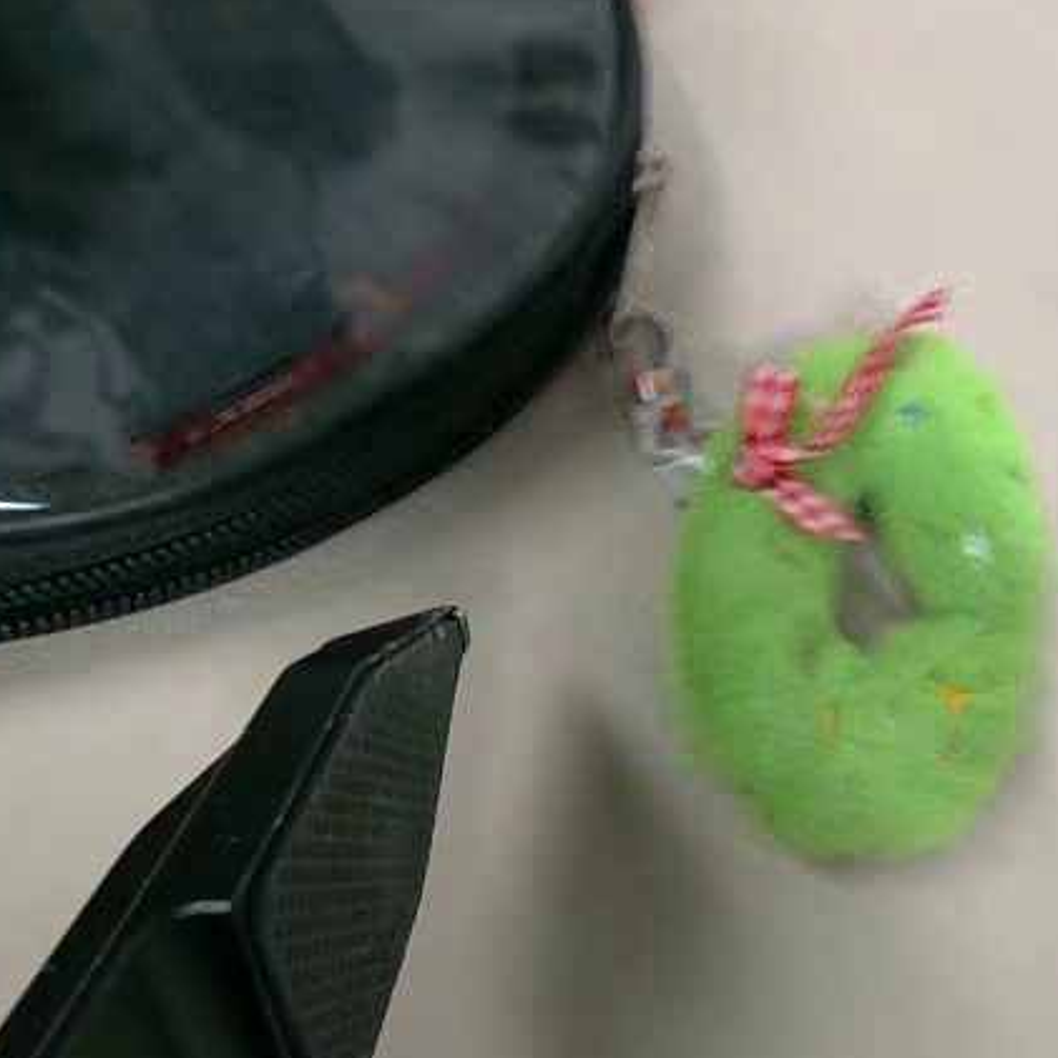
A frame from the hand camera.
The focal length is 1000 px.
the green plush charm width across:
6 cm.
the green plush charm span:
8 cm.
